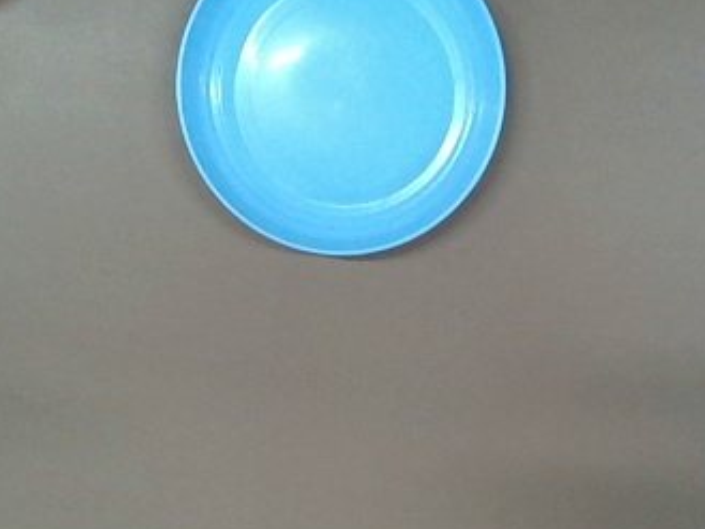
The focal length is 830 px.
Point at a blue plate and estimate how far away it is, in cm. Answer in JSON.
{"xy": [341, 71], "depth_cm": 51.4}
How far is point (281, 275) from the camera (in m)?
0.545
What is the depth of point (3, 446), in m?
0.577
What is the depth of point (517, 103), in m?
0.518
